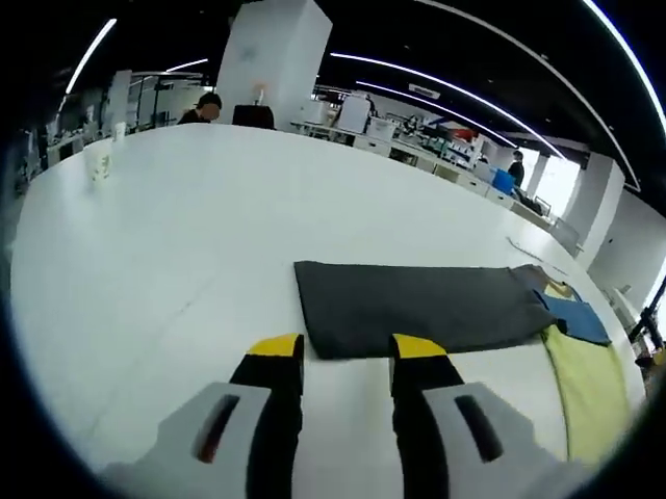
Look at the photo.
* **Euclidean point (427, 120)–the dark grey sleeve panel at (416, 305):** 638.5 cm
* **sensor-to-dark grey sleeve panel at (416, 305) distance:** 18.2 cm
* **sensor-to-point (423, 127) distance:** 481.0 cm
